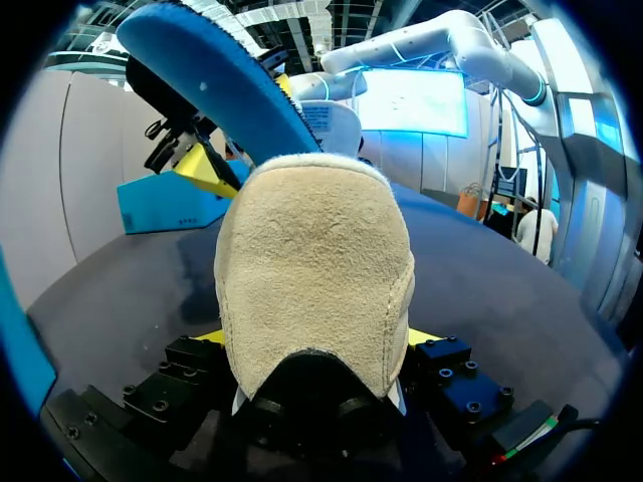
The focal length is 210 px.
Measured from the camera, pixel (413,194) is 735 mm away.
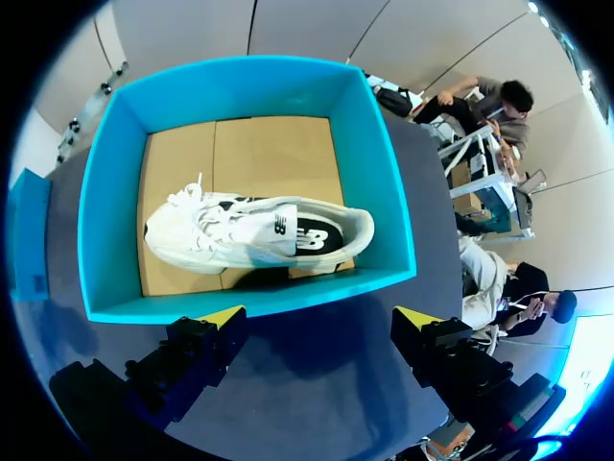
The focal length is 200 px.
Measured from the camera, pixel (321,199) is 324 mm away.
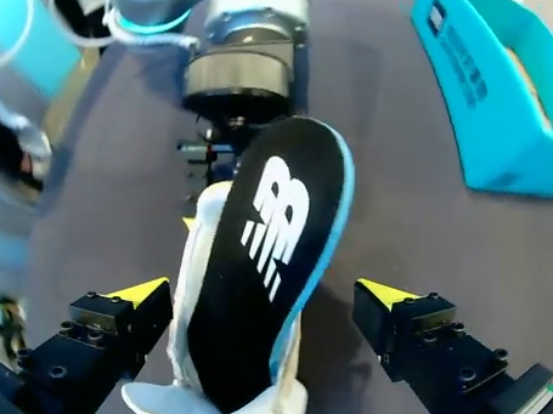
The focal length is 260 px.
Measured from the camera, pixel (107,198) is 289 mm away.
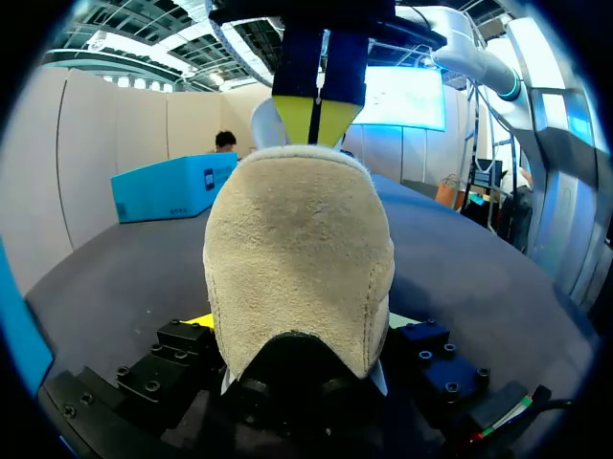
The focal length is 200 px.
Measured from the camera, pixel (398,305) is 157 mm away.
